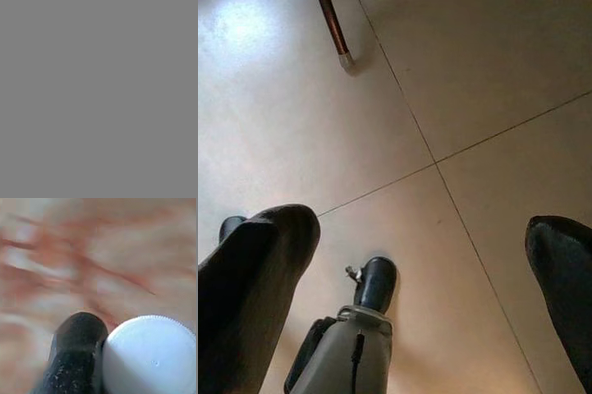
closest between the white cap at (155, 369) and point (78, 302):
The white cap at (155, 369)
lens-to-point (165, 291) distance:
28.3 cm
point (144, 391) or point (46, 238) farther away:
Point (46, 238)
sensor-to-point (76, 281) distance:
30.7 cm
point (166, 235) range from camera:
32.0 cm
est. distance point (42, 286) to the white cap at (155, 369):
24.0 cm
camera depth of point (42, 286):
31.2 cm
